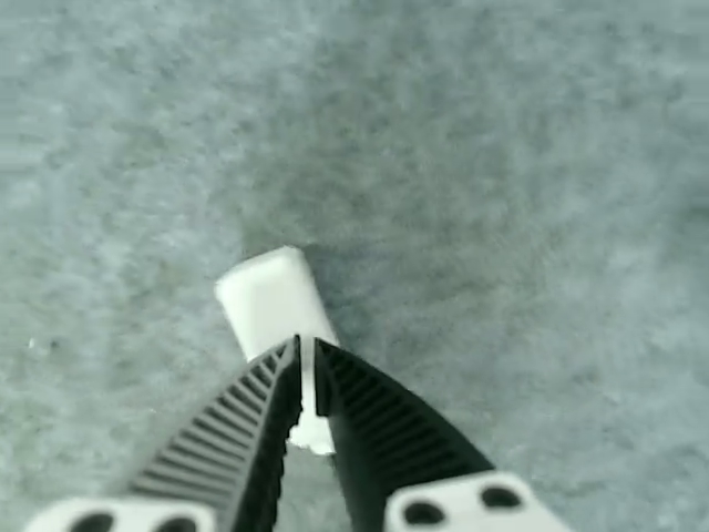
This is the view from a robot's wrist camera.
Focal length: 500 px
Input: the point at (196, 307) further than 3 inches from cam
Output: yes
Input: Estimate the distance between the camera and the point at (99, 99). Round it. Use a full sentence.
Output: The z-distance from the camera to the point at (99, 99) is 6 inches.
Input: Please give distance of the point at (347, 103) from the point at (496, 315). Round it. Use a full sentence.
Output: Going straight from the point at (347, 103) to the point at (496, 315) covers 3 inches.
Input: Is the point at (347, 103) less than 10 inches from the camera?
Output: yes
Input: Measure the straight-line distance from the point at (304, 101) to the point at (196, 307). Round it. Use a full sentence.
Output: Taking depth into account, the point at (304, 101) and the point at (196, 307) are 3 inches apart.
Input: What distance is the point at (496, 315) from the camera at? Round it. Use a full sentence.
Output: From where the picture was taken, the point at (496, 315) is about 6 inches away.
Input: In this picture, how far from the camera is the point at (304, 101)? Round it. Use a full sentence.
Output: From the lens, the point at (304, 101) is about 6 inches away.
